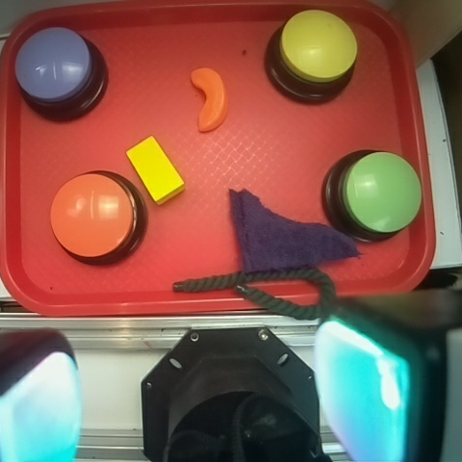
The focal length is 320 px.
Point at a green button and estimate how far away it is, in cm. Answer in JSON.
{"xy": [379, 192], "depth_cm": 27.6}
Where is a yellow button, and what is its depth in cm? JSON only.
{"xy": [317, 49], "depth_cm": 28.0}
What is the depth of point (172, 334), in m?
0.30
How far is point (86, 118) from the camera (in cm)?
31.1
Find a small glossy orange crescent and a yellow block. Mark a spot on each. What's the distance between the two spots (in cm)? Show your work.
Small glossy orange crescent: at (211, 98), depth ≈ 30.3 cm
Yellow block: at (155, 170), depth ≈ 29.7 cm
Gap in the image plane ≈ 8.9 cm
Depth gap = 30.3 − 29.7 = 0.6 cm
Total distance = √(gap in the image plane² + depth gap²) = √(8.9² + 0.6²) = 8.9 cm
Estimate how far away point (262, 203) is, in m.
0.31
